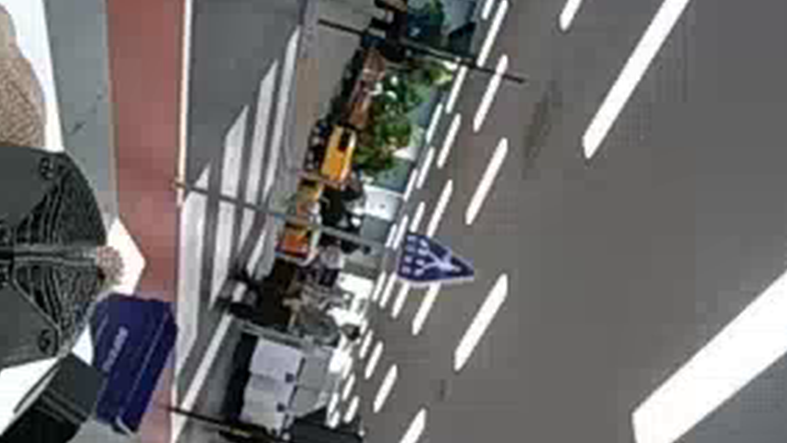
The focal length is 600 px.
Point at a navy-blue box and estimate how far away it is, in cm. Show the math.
Location: (134, 369)
Edge pixels: (133, 294), (133, 430)
Apparent size = 430 - 294 = 136 px
True size ≈ 57.6 cm
Distance = focal length × true size / apparent size = 600 × 57.6 / 136 = 254.1 cm
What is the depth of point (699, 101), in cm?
304.1
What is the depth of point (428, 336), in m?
7.851
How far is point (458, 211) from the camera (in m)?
8.500
